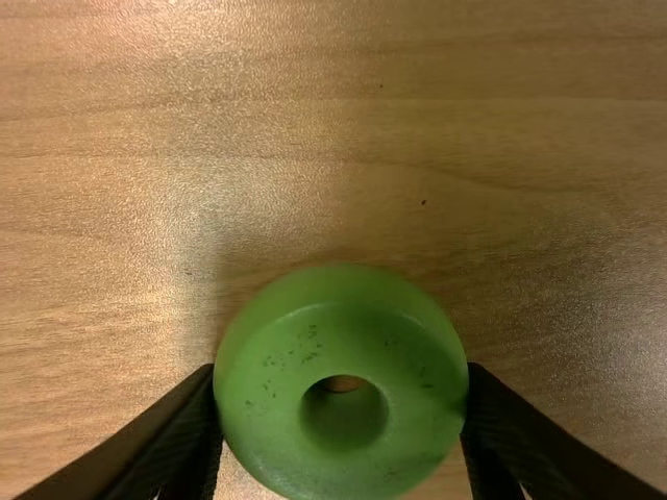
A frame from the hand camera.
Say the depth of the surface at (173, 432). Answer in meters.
0.067 m
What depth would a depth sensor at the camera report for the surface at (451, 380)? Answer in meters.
0.080 m
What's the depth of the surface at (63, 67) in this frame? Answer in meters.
0.078 m
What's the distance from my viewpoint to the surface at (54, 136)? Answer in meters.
0.082 m
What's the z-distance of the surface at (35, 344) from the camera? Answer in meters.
0.094 m
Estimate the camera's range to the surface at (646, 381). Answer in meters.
0.101 m
